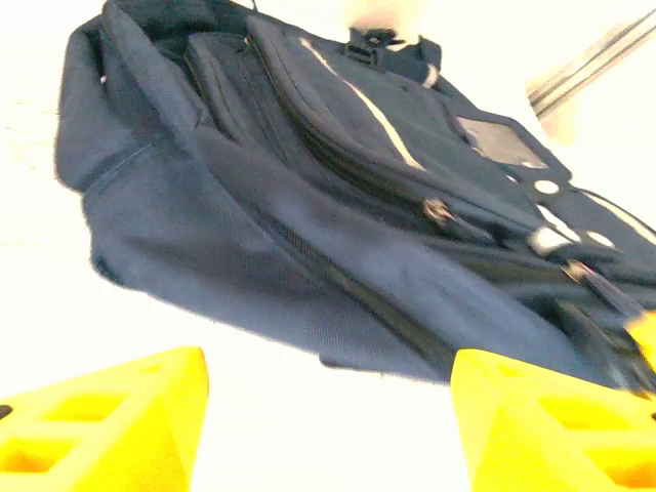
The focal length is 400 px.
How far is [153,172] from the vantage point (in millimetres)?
181

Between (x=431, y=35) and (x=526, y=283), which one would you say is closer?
(x=526, y=283)

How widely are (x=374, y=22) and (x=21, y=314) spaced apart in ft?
1.506

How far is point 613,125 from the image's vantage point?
1.927 ft

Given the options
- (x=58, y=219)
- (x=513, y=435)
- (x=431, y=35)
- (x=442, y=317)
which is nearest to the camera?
(x=513, y=435)

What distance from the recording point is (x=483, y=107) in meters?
0.563

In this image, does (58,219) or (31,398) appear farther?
(58,219)

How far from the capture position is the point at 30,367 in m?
0.205

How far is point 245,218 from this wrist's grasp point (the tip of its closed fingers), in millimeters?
98

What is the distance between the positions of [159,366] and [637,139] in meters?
0.695

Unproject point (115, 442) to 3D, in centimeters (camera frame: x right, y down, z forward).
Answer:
(-3.1, 2.9, 5.7)

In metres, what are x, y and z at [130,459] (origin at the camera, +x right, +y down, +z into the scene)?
(-0.030, 0.033, 0.062)

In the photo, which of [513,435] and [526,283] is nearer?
[513,435]

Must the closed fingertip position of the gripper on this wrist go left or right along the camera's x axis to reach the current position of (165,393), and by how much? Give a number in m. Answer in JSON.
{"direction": "left", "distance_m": 0.030}

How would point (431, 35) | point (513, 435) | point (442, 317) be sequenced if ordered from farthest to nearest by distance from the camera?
1. point (431, 35)
2. point (442, 317)
3. point (513, 435)

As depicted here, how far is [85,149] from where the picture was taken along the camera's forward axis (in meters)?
0.181

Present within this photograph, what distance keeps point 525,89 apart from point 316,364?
1.982 feet

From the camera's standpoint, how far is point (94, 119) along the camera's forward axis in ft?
0.612

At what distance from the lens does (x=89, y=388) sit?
0.233 ft

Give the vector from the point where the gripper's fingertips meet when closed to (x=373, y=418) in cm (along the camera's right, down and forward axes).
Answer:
(3.3, 9.6, 19.2)

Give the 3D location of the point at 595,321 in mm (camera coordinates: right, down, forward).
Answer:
(119, 34, 177)

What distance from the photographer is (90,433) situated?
0.059m

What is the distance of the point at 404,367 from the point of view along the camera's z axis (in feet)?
0.552

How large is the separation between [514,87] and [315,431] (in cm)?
61.6

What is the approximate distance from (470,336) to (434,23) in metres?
0.463

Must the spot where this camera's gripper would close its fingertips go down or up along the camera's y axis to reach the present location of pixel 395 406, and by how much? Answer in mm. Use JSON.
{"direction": "down", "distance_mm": 92}

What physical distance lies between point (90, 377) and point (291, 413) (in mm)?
205
